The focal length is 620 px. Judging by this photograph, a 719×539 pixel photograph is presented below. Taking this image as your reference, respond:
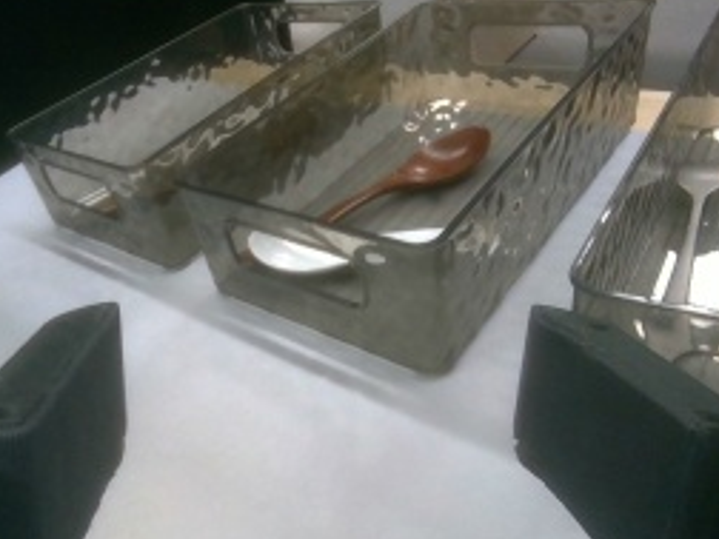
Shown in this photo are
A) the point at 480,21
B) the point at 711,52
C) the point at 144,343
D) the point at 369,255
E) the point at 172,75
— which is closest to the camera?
the point at 369,255

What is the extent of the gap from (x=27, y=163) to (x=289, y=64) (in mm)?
197

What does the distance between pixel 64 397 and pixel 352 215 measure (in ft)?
1.104

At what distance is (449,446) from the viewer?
10.22 inches

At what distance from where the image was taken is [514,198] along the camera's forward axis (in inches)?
11.55

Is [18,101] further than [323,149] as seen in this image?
Yes

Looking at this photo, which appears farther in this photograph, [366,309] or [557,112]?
[557,112]

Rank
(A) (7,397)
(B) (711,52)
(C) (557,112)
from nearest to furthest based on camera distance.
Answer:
(A) (7,397)
(C) (557,112)
(B) (711,52)

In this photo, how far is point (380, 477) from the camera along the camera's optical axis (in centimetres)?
25.2

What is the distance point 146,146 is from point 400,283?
0.337 metres

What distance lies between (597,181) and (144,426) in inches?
11.47

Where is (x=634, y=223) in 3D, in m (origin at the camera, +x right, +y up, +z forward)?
(0.117, 0.019, 0.290)

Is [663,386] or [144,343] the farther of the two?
[144,343]

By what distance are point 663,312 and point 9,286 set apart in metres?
0.381

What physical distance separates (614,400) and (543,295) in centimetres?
25.0

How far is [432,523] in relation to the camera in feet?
0.767

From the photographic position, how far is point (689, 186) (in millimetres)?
371

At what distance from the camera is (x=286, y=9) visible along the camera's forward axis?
537 millimetres

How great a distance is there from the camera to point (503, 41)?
0.454 m

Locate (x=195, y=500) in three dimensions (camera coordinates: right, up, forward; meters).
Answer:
(-0.069, -0.098, 0.251)

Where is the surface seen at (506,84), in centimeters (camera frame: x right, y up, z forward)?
(10.2, 13.2, 47.0)

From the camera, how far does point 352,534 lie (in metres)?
0.233

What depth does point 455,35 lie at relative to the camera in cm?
47.0
